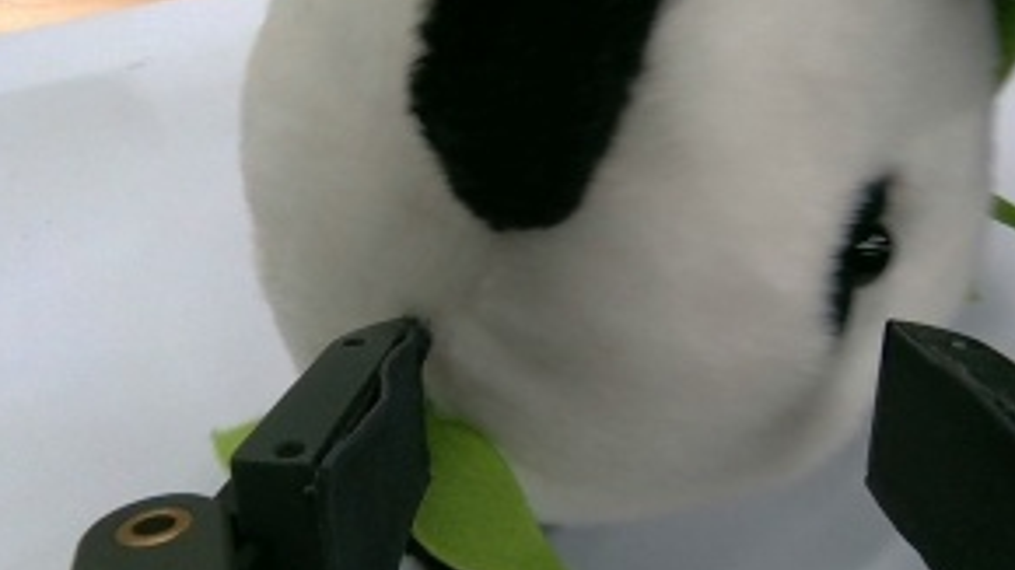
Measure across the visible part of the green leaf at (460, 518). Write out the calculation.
Actual size ≈ 1.8 cm
Edge pixels: (422, 540), (520, 486)
Size in the image = sqrt((520 - 422)^2 + (540 - 486)^2) = 112 px
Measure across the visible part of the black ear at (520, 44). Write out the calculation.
Actual size ≈ 2.9 cm
Edge pixels: (429, 11), (632, 86)
Size in the image = sqrt((632 - 429)^2 + (86 - 11)^2) = 216 px
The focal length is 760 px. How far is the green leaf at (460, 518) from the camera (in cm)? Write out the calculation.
Depth = focal length * actual size / size in the image = 760 * 1.8 / 112 = 12.2 cm
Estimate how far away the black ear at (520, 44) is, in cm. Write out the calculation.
Depth = focal length * actual size / size in the image = 760 * 2.9 / 216 = 10.2 cm
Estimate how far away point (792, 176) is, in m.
0.108
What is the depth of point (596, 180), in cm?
10.6
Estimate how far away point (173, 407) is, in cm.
17.0
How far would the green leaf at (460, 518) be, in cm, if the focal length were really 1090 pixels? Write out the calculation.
Depth = focal length * actual size / size in the image = 1090 * 1.8 / 112 = 17.5 cm
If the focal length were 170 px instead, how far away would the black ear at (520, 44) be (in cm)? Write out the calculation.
Depth = focal length * actual size / size in the image = 170 * 2.9 / 216 = 2.3 cm
